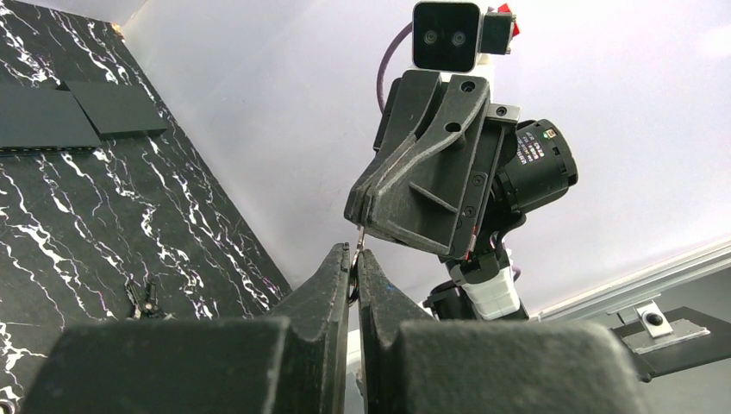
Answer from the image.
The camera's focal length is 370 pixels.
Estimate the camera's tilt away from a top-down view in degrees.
72°.

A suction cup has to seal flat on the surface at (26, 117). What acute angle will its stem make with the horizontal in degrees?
82°.

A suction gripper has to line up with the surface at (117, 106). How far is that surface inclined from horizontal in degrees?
2°.

